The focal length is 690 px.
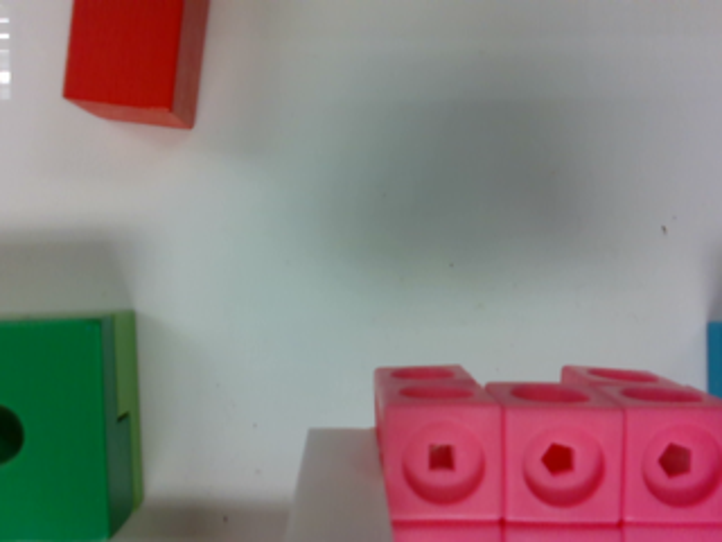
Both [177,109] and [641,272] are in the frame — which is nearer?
[177,109]

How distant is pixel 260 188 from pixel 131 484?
3.77 inches

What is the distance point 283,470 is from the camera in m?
0.216

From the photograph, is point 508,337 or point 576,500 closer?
point 576,500

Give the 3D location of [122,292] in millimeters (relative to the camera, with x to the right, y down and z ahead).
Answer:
(-73, 7, 213)

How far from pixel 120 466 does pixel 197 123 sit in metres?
0.102

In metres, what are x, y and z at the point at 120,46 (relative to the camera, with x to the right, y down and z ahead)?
(-0.063, -0.058, 0.182)

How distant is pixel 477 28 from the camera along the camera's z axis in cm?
21.0

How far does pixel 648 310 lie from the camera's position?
215 millimetres

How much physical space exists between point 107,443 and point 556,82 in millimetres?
166

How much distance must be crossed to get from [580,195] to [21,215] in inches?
6.71

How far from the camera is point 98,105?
0.186m

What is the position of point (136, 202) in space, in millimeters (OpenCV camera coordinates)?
(-69, -20, 212)

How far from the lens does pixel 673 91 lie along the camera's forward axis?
0.212 meters

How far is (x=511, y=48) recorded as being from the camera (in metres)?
0.210

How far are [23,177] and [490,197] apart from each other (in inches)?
5.59

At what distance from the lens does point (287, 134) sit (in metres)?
0.211

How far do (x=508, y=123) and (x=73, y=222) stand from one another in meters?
0.136

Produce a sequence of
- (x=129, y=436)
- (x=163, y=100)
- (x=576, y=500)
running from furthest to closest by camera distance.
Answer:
(x=129, y=436) → (x=163, y=100) → (x=576, y=500)

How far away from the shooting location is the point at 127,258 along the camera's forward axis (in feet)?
0.698

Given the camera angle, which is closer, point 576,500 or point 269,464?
point 576,500

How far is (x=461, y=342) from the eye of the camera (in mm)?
215

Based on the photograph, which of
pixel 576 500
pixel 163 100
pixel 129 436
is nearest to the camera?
pixel 576 500
